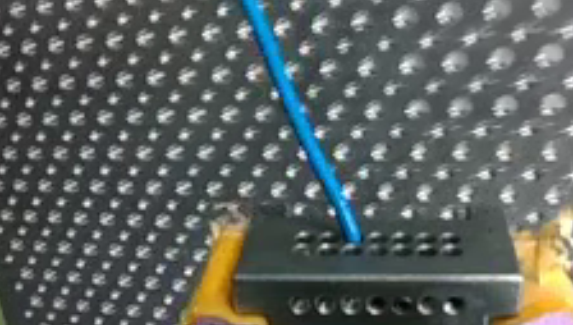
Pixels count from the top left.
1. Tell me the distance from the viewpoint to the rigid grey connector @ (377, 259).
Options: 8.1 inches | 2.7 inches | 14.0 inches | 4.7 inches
4.7 inches
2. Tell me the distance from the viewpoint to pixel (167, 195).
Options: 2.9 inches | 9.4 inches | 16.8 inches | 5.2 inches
16.8 inches
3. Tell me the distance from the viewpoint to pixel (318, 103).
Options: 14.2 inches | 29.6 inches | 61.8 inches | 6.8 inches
14.2 inches
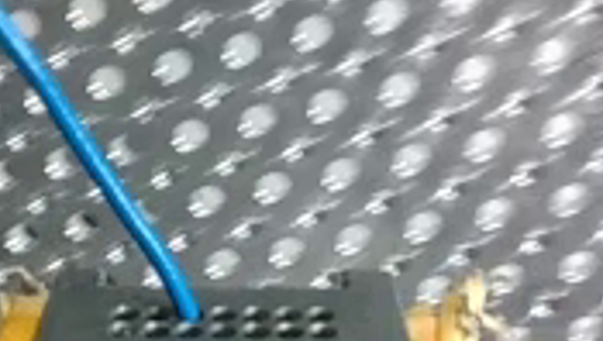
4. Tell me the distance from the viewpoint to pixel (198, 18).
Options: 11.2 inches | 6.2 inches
11.2 inches
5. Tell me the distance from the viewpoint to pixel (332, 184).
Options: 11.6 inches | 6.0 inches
11.6 inches
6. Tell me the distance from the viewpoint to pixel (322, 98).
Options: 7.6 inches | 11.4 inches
11.4 inches
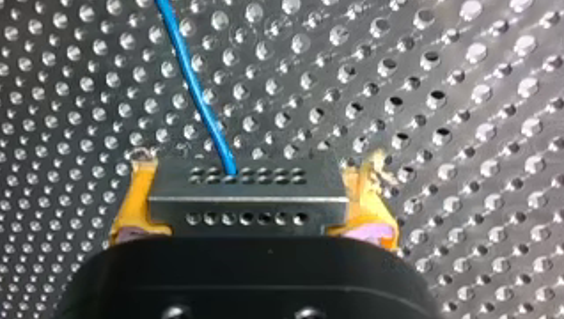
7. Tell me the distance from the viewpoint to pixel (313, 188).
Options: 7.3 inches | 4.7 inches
4.7 inches
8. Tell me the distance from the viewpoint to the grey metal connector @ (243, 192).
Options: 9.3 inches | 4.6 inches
4.6 inches
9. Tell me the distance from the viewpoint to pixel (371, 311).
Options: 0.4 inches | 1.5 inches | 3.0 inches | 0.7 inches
3.0 inches
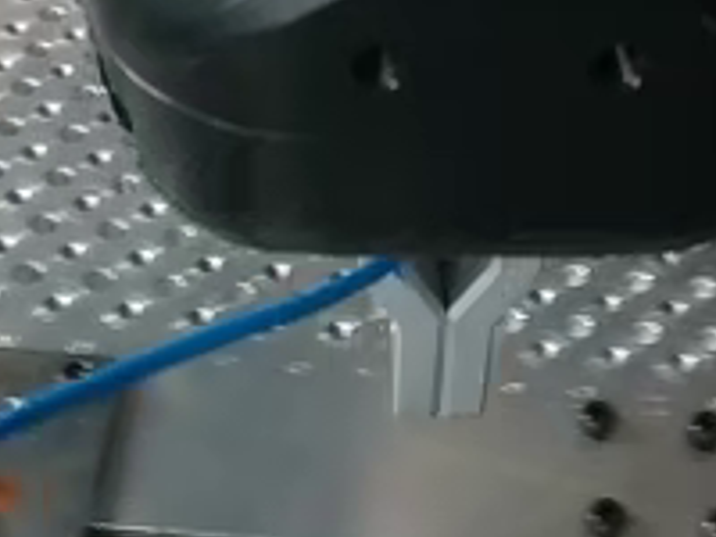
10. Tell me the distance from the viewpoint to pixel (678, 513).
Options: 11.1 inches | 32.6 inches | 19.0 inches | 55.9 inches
11.1 inches
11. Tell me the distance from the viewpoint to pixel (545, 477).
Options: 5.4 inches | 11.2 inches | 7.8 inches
11.2 inches
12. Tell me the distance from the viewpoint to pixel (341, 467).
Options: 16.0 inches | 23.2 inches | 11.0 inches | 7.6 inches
11.0 inches
